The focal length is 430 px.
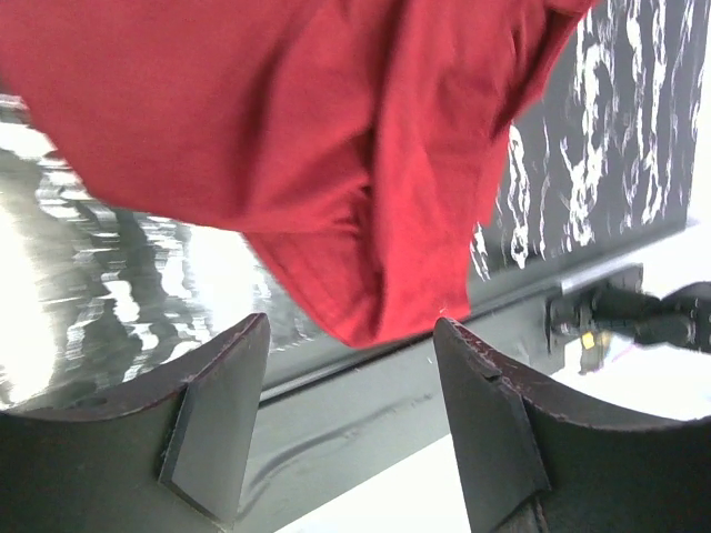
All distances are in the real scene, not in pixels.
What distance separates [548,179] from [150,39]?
399mm

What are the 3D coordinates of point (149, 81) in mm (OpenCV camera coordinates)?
(-126, -115, 260)

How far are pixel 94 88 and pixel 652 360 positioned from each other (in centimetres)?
81.1

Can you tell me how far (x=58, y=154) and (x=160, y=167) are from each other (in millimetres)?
55

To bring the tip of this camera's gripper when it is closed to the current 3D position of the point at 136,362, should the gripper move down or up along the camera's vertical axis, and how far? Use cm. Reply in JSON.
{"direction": "down", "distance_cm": 4.3}

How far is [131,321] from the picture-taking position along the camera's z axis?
28.7 cm

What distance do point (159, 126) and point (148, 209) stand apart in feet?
0.170

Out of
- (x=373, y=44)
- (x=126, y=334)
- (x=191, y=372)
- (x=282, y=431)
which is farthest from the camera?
(x=282, y=431)

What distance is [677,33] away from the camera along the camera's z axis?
0.544 meters

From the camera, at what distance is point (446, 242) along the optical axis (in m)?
0.402

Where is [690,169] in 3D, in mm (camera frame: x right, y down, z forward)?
(490, -149, 629)

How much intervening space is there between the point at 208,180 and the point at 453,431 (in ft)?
0.745

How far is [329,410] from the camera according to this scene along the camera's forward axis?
1.249ft

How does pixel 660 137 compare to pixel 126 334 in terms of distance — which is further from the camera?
pixel 660 137

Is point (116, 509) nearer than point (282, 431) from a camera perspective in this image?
Yes

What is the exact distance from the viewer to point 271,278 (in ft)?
1.087

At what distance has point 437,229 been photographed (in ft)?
1.283

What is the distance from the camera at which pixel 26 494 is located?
4.6 centimetres

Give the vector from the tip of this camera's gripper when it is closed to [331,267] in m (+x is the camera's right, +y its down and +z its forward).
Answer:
(-0.019, -0.022, 0.204)

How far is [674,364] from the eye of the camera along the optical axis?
71.9 centimetres

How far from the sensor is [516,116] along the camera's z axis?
39.2 centimetres

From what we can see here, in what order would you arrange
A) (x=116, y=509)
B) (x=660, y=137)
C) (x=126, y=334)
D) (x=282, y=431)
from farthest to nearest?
(x=660, y=137)
(x=282, y=431)
(x=126, y=334)
(x=116, y=509)

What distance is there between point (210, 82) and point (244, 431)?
0.773ft

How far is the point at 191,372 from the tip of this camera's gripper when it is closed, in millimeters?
67

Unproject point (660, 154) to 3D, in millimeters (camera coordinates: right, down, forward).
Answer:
(412, -157, 581)

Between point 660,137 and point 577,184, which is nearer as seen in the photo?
point 577,184

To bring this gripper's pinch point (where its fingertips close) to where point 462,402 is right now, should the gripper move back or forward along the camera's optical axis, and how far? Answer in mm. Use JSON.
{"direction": "back", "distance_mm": 34}
